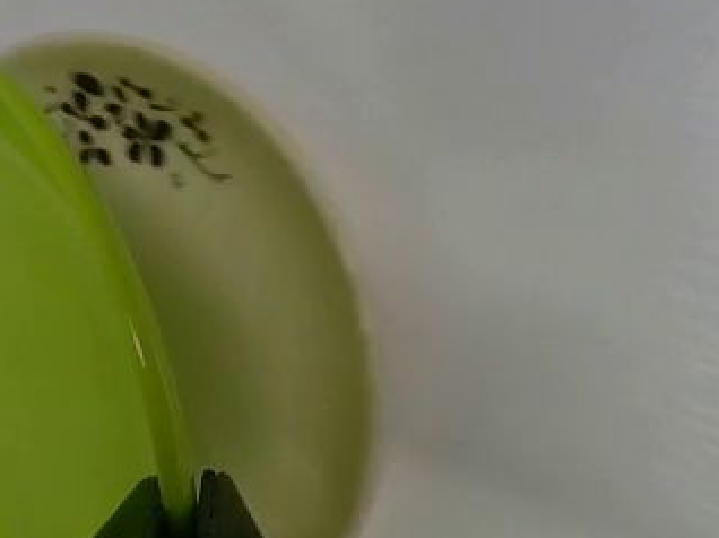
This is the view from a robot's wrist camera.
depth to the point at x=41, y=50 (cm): 21.0
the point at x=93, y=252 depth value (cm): 16.8
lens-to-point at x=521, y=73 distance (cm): 18.5
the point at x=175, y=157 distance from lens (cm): 19.7
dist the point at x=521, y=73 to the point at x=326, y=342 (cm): 6.5
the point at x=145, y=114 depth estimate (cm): 19.9
